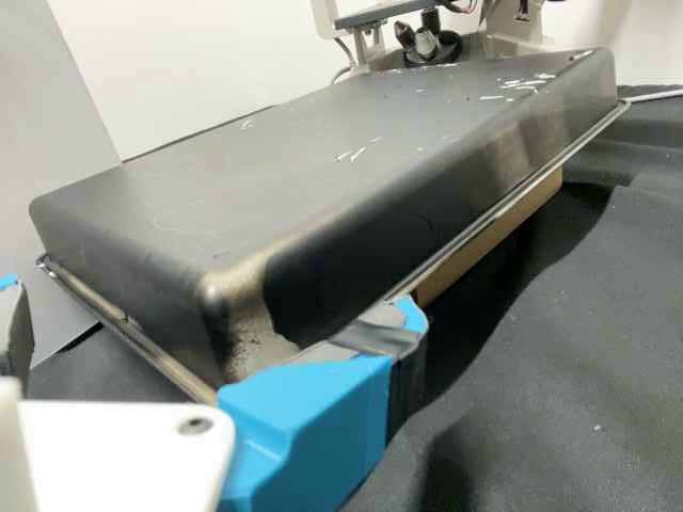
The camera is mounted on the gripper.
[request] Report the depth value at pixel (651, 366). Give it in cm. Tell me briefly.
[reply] Pixel (651, 366) appears at a camera distance of 22.6 cm.
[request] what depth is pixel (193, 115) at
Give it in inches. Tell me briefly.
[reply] Pixel (193, 115) has a depth from the camera of 46.1 in.
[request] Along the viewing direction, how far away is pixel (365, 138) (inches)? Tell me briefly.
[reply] The range from the camera to pixel (365, 138) is 11.0 in.
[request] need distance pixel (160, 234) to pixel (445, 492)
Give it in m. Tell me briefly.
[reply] The 3D distance between pixel (160, 234) and pixel (445, 492) comes to 0.162 m.
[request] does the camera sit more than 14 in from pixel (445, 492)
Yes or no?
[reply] no
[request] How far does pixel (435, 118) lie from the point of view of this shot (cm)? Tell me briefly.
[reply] Seen from the camera, pixel (435, 118) lies at a depth of 27.9 cm.
